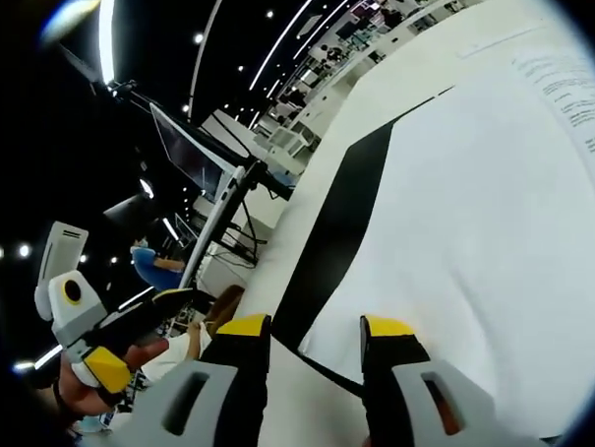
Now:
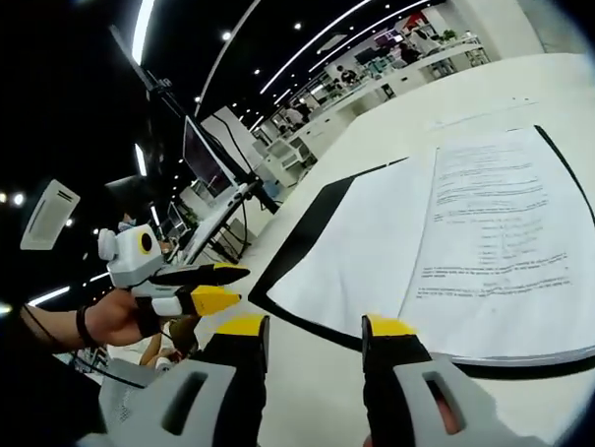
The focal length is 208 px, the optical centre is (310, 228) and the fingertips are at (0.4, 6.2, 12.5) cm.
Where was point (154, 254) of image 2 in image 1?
[89, 303]
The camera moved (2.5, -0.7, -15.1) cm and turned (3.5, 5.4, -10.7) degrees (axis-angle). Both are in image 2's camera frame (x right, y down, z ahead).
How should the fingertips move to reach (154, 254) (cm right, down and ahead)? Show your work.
Match in image 1: (89, 303)
Lens distortion: too large to triangulate
Estimated depth ~ 21.6 cm
Right of the camera ~ -20.4 cm
Down from the camera ~ 3.4 cm
Offset = (right, down, depth) - fingertips = (-20.4, 3.4, 21.6) - (0.4, 6.2, 12.5) = (-20.8, -2.8, 9.1) cm
Between the fingers? no
